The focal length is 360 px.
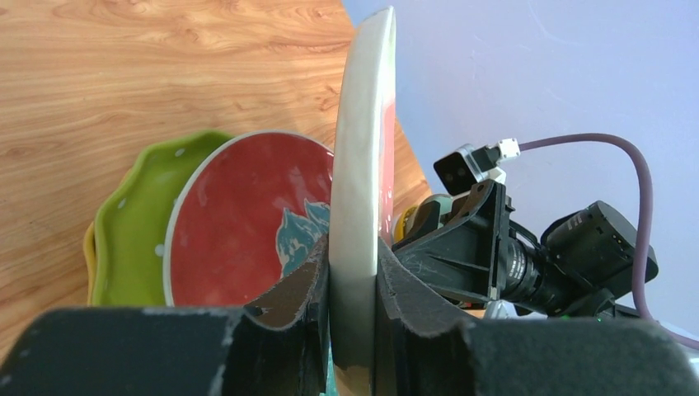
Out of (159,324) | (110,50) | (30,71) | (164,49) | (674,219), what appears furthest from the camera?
(674,219)

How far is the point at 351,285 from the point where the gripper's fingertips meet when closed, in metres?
0.037

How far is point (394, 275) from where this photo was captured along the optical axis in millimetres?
100

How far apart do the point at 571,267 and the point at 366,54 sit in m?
0.278

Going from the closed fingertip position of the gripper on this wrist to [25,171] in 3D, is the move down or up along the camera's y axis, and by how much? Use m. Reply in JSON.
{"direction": "up", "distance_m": 0.035}

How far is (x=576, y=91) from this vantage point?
0.516 meters

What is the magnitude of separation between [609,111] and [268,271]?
1.718 ft

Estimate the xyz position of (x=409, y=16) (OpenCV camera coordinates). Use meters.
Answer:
(0.089, -0.309, 0.594)

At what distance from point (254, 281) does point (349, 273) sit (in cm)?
15.3

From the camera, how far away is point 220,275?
0.227m

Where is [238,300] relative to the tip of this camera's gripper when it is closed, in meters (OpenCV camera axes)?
(-0.076, 0.048, 0.084)

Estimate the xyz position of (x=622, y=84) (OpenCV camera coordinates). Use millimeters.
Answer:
(368, -161, 486)

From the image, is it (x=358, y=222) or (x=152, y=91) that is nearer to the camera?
(x=358, y=222)

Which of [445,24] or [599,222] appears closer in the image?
[599,222]

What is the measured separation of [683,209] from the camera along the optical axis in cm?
50.3

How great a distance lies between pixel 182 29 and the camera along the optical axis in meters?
0.325

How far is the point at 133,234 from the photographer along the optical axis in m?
0.203

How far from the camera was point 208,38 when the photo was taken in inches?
13.59

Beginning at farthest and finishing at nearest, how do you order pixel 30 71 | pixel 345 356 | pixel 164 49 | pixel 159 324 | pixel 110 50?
pixel 164 49
pixel 110 50
pixel 30 71
pixel 345 356
pixel 159 324

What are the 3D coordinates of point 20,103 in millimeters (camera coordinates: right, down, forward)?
(-208, -60, 218)

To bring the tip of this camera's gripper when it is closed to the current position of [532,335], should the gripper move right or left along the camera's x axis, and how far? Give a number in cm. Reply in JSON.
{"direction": "right", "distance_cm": 1.8}

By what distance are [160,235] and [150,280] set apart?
0.029m

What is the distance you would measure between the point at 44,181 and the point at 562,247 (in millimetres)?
386

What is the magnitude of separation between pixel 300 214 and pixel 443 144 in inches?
16.51

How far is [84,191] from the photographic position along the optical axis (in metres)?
0.230

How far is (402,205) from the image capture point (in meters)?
0.528

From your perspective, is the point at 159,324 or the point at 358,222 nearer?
the point at 159,324
